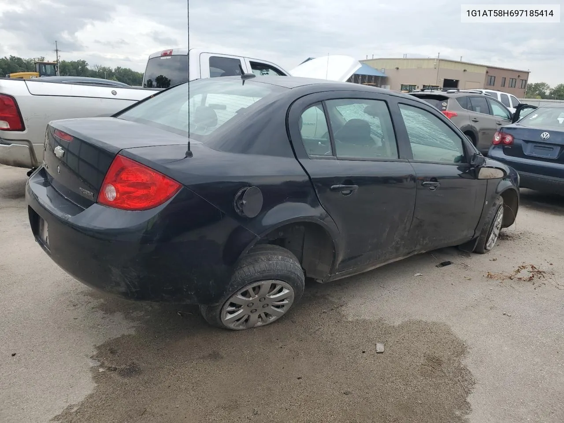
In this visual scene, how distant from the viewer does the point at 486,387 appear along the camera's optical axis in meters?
2.44

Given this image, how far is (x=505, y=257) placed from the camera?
446 cm

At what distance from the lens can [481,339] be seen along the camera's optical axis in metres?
2.91

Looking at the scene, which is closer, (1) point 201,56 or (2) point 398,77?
(1) point 201,56

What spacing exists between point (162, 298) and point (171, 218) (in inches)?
18.0

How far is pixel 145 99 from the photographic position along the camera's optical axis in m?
3.67

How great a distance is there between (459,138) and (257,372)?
266 cm

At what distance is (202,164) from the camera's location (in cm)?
231

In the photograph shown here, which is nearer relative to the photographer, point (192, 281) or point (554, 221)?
point (192, 281)

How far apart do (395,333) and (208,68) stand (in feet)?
17.6

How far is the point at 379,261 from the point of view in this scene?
335 centimetres

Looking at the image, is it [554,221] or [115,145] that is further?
[554,221]

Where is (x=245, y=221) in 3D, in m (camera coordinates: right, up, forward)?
(-0.20, -0.05, 2.40)

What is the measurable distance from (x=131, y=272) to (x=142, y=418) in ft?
2.24

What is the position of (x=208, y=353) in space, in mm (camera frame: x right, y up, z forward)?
(-425, -824, 2588)

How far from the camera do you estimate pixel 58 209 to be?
97.3 inches

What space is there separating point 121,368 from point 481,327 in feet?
7.67

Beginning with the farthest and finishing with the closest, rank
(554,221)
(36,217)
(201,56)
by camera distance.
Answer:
(201,56) → (554,221) → (36,217)

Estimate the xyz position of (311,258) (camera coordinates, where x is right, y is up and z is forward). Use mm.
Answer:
(202, -318, 3027)

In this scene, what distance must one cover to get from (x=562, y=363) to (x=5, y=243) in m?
4.44

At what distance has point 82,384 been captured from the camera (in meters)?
2.27

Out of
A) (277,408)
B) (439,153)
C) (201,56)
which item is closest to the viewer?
(277,408)

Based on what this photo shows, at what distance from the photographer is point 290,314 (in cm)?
309
